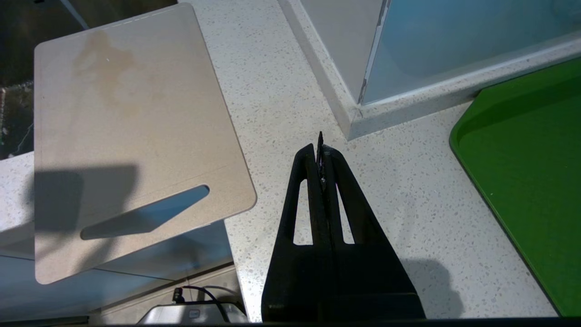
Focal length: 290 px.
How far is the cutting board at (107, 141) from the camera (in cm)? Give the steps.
Actual size ~ 24.7 cm
Edges: (34, 167), (224, 102)
Size in the image = sqrt((224 - 34)**2 + (167 - 102)**2) = 201 px
Depth = focal length * actual size / size in the image = 290 * 24.7 / 201 = 35.6 cm
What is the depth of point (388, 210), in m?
0.328
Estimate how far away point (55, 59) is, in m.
0.431
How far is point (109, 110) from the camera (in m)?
0.389
